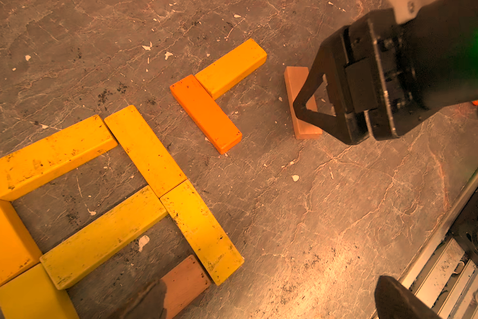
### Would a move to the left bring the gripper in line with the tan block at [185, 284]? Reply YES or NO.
YES

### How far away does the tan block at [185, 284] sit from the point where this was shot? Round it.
It's 7 inches away.

